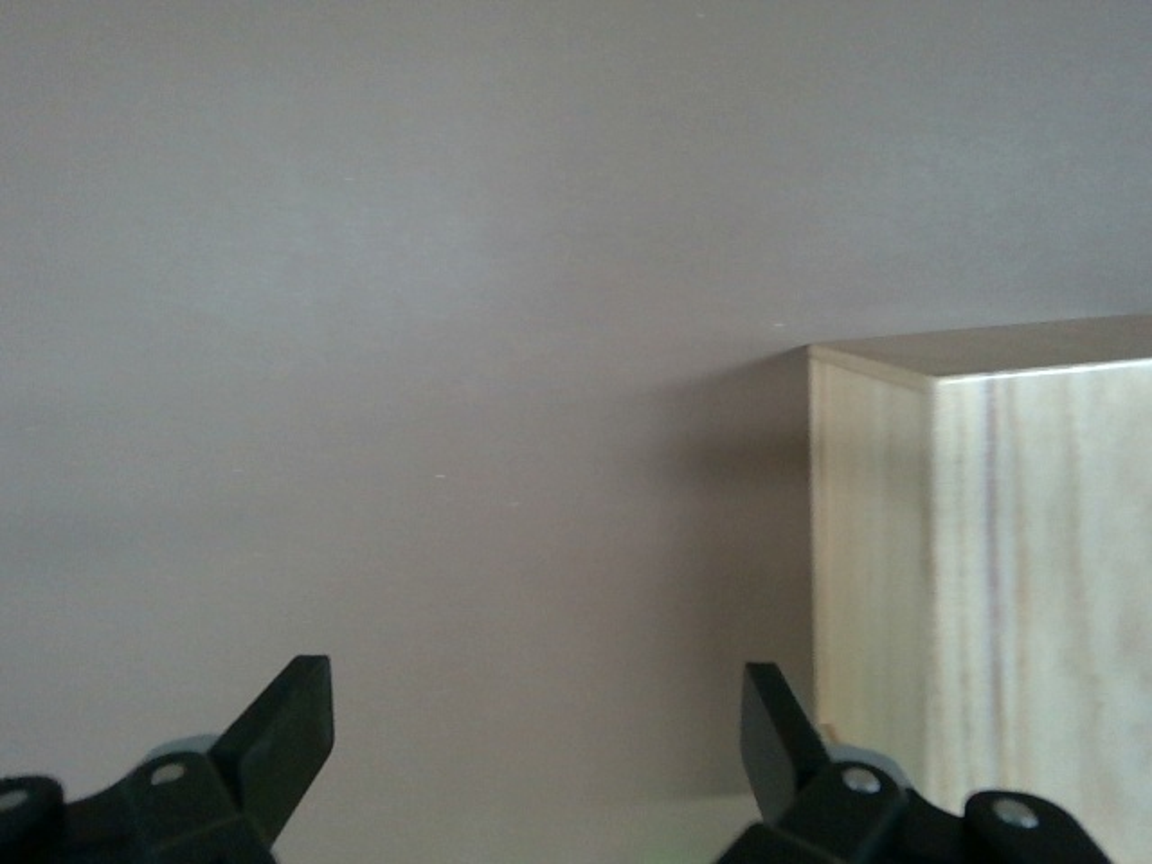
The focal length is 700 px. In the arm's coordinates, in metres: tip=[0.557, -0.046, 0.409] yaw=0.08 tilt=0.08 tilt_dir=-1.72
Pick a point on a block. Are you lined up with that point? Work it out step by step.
Block: at (981, 458)
Where the gripper would land: (578, 430)
Error right in the picture ≈ 0.215 m
Error up in the picture ≈ 0.015 m (as if seen from straight overhead; perspective puts the point's pixel below the landing spot)
Picture right, in the arm's axes = (cos(yaw), sin(yaw)) = (cos(0.08), sin(0.08)) = (0.997, 0.080)
Picture up, in the arm's axes = (-sin(yaw), cos(yaw)) = (-0.080, 0.997)
Move = error right × picture right + error up × picture up = 0.215 × (0.997, 0.080) + 0.015 × (-0.080, 0.997) = (0.213, 0.032) m
New position = tip + move = (0.557, -0.046) + (0.213, 0.032) = (0.770, -0.014) m
Distance to move = √(0.213² + 0.032²) = 0.215 m
Lined up (within 0.02 m)? 0.215 ≥ 0.02, so no
